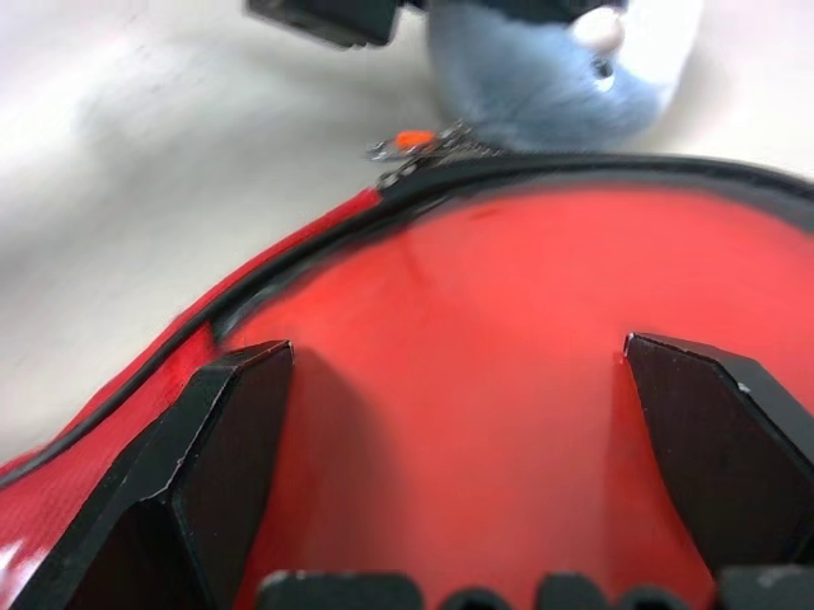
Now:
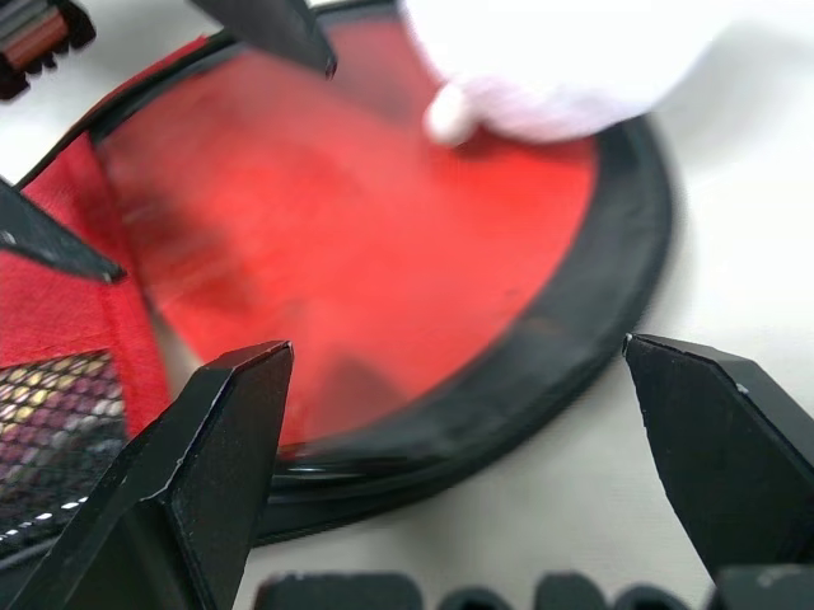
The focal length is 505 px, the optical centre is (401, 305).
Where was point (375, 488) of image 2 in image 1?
out of view
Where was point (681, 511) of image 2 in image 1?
on the gripper
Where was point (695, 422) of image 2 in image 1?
on the gripper
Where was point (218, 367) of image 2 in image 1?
on the gripper
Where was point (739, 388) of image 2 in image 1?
on the gripper
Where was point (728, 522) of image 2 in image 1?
on the gripper
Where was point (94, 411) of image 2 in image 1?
out of view
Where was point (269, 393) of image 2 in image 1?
on the gripper
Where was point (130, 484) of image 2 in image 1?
on the gripper
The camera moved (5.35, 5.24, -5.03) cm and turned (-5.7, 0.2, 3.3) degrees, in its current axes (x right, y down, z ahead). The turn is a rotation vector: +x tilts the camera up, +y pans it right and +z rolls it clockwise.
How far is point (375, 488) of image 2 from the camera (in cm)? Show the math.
Same point in image 1: out of view, so can't triangulate
Estimated depth ≈ 10.8 cm
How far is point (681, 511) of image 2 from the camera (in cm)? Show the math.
Same point in image 1: it moves with the camera, so can't triangulate
Estimated depth ≈ 8.0 cm
